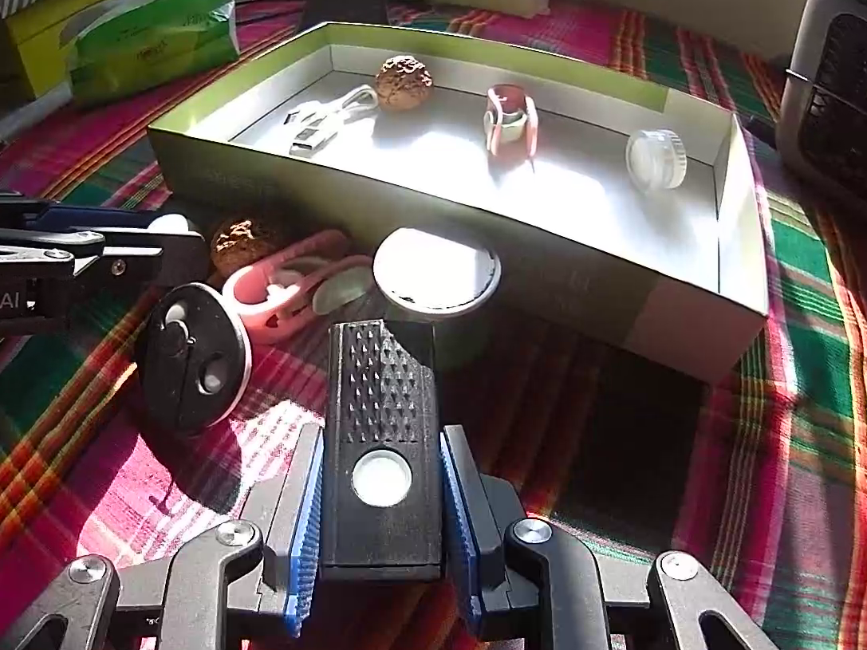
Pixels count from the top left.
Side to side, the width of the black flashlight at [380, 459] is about 26 millimeters.
